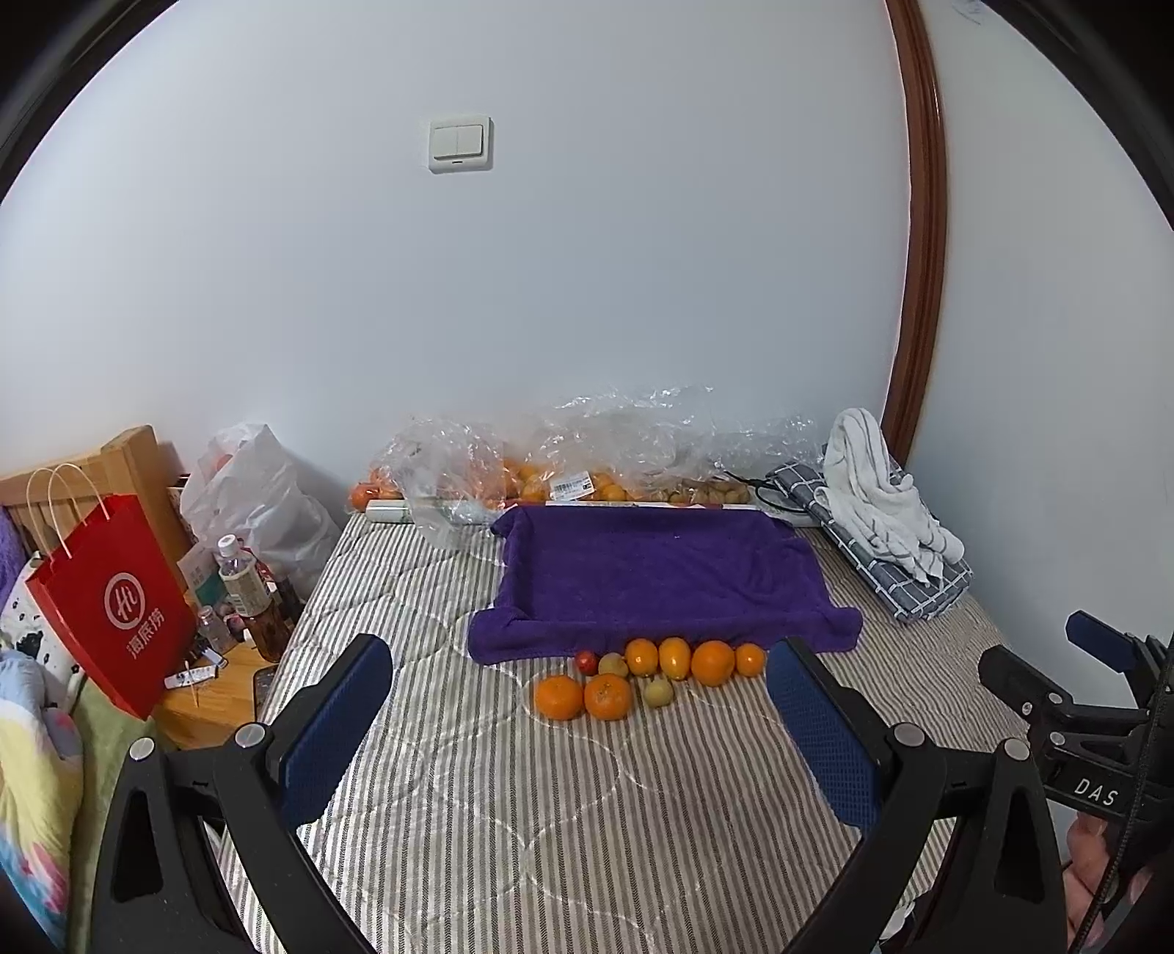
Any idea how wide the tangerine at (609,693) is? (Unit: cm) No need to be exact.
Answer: 4
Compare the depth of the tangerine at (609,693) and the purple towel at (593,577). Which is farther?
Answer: purple towel
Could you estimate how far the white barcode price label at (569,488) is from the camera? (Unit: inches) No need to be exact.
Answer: 25
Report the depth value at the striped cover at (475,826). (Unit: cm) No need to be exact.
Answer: 26
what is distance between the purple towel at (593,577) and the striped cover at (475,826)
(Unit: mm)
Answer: 304
